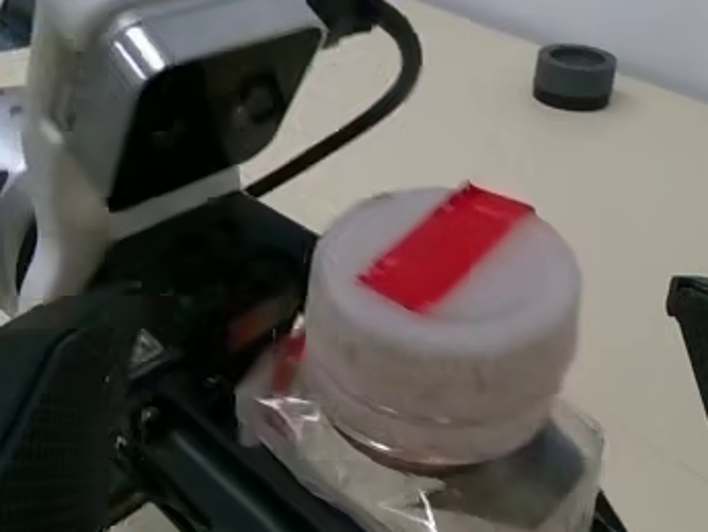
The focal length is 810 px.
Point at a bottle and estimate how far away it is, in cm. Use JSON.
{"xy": [409, 405], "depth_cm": 11.1}
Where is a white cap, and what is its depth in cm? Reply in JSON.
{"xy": [450, 385], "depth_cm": 10.8}
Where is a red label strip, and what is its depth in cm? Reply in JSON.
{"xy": [450, 241], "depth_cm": 12.0}
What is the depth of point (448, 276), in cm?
11.4
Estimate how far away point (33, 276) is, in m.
0.180
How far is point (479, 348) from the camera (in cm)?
10.6
